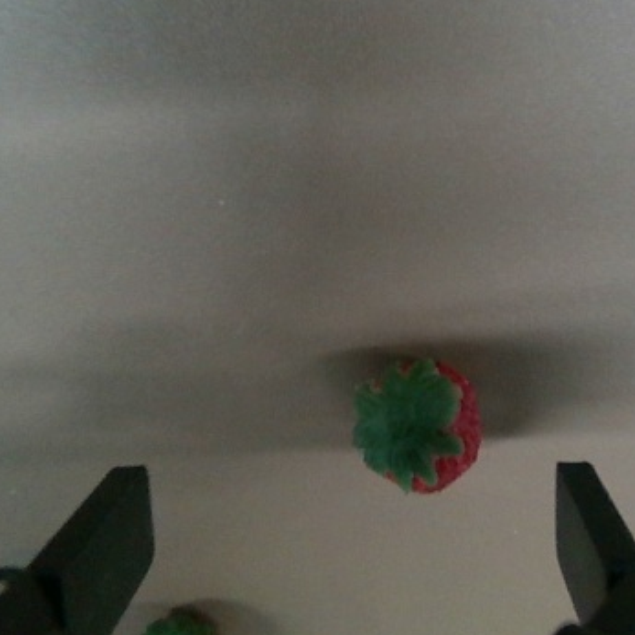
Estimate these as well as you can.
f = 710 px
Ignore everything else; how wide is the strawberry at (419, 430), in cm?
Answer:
Around 3.2 cm.
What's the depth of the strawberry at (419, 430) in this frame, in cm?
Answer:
Around 17.4 cm.
